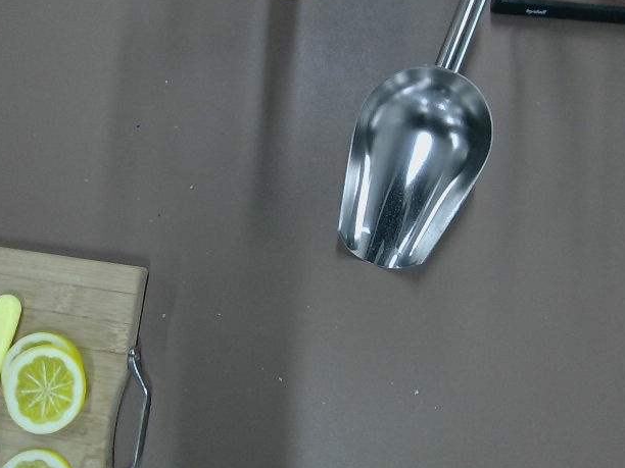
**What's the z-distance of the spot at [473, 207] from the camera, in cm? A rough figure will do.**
The spot at [473, 207] sits about 37 cm away.

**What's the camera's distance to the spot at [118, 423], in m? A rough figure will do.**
About 0.36 m from the camera.

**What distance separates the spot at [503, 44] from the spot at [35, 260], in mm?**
Close to 413 mm.

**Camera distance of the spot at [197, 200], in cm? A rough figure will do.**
It's 38 cm away.

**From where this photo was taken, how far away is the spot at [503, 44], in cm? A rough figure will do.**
Roughly 39 cm from the viewpoint.

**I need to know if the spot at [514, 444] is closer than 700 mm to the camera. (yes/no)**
Yes.

